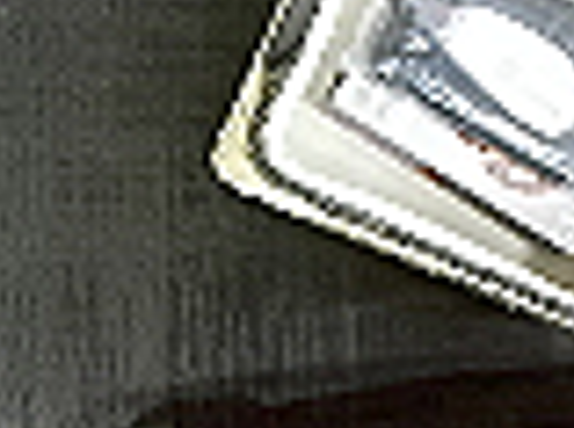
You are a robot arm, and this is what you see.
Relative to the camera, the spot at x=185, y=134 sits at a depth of 22.0 inches.
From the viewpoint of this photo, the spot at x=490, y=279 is 18.0 inches away.
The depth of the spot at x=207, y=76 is 22.1 inches.
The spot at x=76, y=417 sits 21.5 inches from the camera.
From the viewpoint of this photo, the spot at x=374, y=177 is 22.5 inches away.
